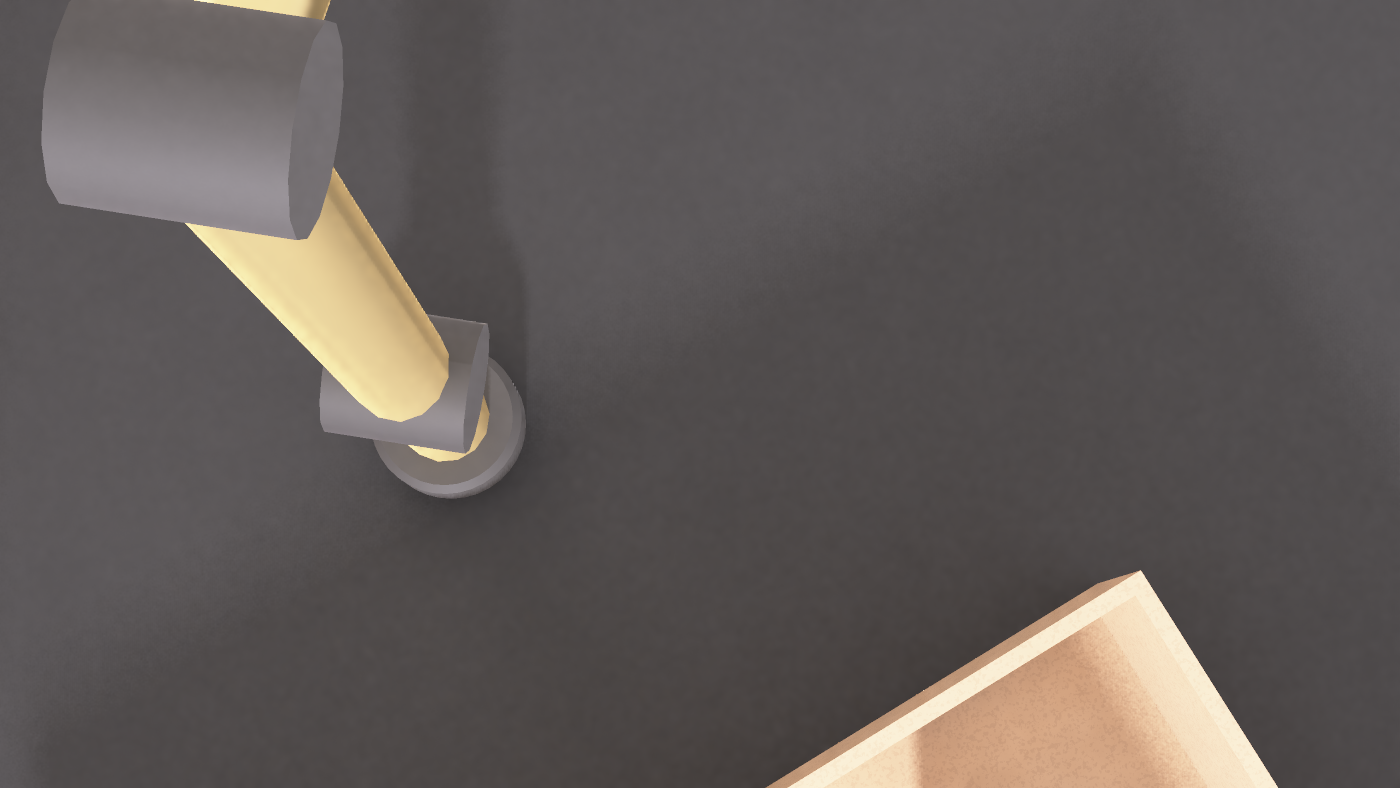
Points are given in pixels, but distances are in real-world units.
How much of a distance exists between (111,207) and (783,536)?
621 mm

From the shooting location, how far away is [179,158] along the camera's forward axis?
0.566 meters

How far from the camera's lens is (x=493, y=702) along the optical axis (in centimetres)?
115.3

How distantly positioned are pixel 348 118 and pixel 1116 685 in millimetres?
487

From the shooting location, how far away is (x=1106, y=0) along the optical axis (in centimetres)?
119.9

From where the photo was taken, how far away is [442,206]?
118.7 centimetres

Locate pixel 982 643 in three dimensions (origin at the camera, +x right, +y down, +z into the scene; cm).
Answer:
(14.2, 12.5, 115.5)

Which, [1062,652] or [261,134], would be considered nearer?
[261,134]

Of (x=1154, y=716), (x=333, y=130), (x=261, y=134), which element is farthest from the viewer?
(x=1154, y=716)

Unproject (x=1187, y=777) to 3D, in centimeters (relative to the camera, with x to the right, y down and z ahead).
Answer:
(24.2, 19.0, 114.3)

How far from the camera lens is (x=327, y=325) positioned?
0.765 m

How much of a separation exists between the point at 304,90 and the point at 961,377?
0.651 metres

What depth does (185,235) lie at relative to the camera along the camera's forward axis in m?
1.186

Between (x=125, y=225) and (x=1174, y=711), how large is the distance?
1.910 ft

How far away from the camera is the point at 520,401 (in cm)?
115.1

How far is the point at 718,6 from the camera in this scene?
1200mm

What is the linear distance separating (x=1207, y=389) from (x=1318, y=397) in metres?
0.056

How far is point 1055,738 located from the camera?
3.759 ft

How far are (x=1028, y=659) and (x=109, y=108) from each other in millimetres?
586

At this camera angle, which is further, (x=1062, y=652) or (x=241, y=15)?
(x=1062, y=652)

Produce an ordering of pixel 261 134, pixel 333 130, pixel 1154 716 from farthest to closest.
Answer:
pixel 1154 716 → pixel 333 130 → pixel 261 134

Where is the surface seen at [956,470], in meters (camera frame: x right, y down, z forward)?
(0.130, 0.039, 1.167)

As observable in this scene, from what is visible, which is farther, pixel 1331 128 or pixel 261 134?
pixel 1331 128
